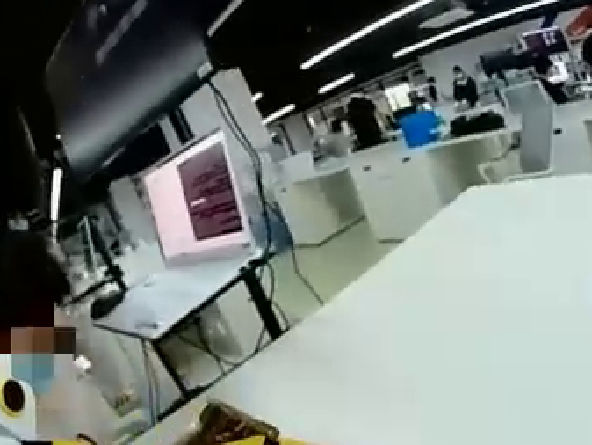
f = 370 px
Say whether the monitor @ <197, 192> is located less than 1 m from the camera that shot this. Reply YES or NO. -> YES
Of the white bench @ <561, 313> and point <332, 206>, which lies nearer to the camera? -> the white bench @ <561, 313>
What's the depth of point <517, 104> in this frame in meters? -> 2.77 m
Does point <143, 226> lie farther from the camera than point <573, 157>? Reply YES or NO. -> YES
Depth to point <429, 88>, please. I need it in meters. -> 5.43 m
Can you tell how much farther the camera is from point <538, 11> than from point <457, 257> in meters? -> 3.53 m
